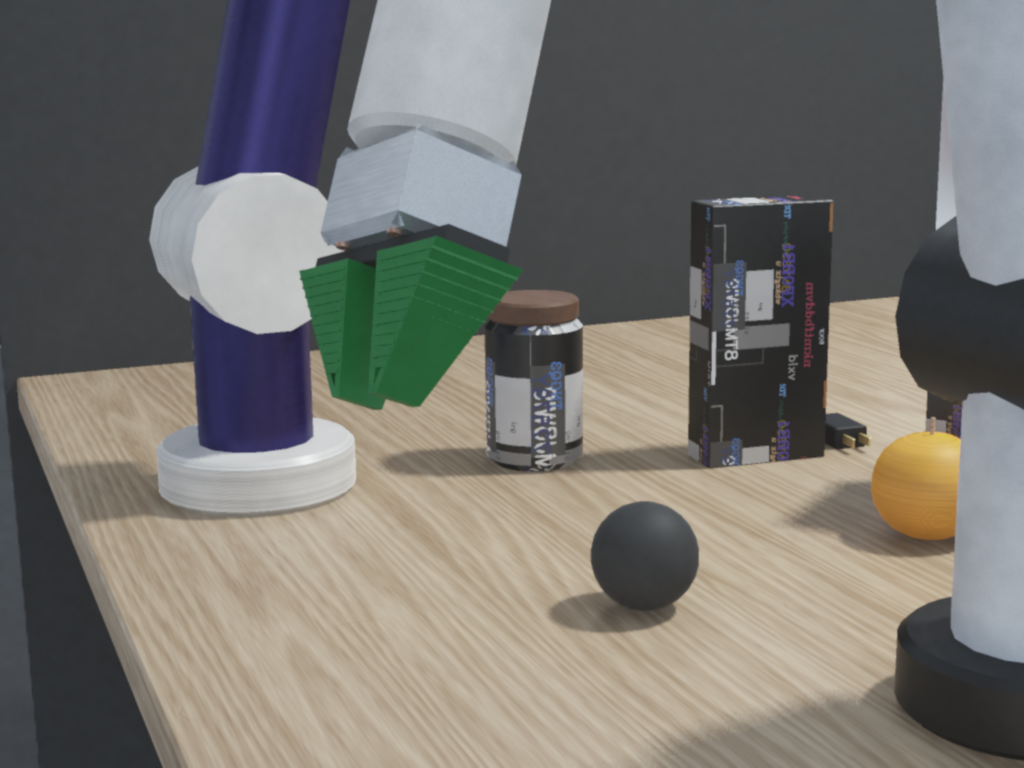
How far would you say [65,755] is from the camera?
1.45 m

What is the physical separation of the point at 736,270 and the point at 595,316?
545 mm

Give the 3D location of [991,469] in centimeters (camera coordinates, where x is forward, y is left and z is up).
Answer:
(63.3, -19.9, -3.5)

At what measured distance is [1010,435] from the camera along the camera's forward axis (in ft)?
2.05

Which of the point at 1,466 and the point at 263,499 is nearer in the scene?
the point at 263,499

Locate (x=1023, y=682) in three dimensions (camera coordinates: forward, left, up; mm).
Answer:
(622, -209, -122)

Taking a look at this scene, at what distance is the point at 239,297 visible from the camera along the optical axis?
3.059 feet

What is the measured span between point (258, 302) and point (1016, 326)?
1.611ft

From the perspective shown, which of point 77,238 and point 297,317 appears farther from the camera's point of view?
point 77,238

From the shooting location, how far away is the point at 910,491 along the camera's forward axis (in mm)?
873

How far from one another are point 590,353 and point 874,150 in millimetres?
450

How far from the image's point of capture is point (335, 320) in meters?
0.50

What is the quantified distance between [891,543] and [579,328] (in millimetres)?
265

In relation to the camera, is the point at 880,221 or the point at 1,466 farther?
the point at 1,466

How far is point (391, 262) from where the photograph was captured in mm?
470

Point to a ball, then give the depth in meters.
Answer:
(644,555), 0.767 meters

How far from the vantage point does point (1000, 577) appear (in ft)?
2.09

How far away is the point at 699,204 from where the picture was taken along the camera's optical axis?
1.03m

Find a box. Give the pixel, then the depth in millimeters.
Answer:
(759,329), 1039 millimeters
